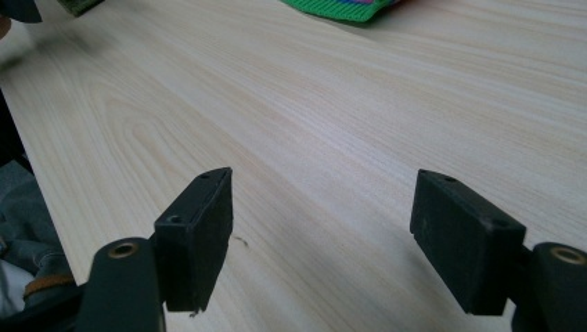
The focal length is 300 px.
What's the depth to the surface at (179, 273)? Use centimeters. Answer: The surface at (179, 273) sits about 6.7cm away.
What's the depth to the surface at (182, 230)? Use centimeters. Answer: The surface at (182, 230) sits about 6.5cm away.
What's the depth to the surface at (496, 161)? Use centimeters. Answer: The surface at (496, 161) sits about 12.1cm away.
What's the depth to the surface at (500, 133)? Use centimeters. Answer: The surface at (500, 133) sits about 12.7cm away.
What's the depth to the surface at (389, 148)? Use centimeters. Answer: The surface at (389, 148) sits about 13.9cm away.
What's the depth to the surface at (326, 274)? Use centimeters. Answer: The surface at (326, 274) sits about 11.6cm away.
